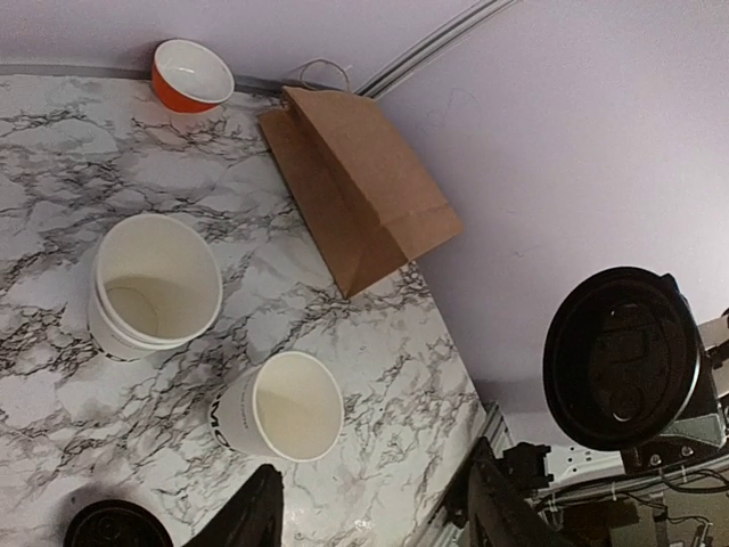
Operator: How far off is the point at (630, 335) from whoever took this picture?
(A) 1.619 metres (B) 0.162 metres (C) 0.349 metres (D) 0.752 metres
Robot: (B) 0.162 metres
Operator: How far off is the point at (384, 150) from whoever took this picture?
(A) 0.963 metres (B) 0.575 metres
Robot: (B) 0.575 metres
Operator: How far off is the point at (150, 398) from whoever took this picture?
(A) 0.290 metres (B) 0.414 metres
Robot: (A) 0.290 metres
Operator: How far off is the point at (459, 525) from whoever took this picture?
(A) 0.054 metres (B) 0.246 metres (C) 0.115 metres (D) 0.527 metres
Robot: (D) 0.527 metres
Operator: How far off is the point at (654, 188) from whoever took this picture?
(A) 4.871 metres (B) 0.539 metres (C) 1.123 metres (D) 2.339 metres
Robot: (B) 0.539 metres
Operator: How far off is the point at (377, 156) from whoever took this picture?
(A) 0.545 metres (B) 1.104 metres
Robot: (A) 0.545 metres
